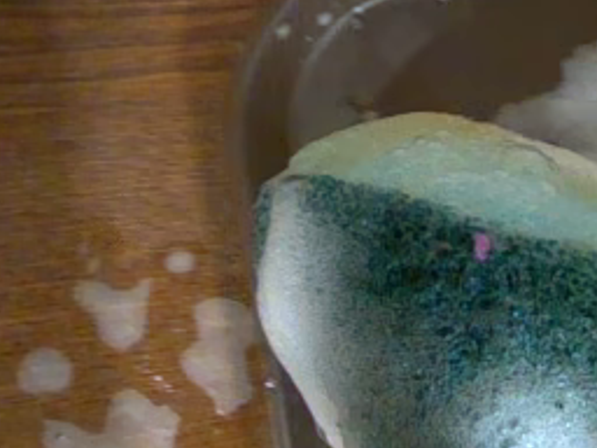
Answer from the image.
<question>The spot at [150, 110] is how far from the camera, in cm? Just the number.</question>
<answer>19.9</answer>
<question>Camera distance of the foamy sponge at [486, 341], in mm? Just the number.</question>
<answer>72</answer>
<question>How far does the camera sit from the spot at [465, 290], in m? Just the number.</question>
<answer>0.072</answer>
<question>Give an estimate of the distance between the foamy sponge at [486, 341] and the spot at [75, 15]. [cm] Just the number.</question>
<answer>15.4</answer>
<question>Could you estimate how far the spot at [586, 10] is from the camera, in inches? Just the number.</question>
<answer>7.2</answer>
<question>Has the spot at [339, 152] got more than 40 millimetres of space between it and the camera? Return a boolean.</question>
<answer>True</answer>
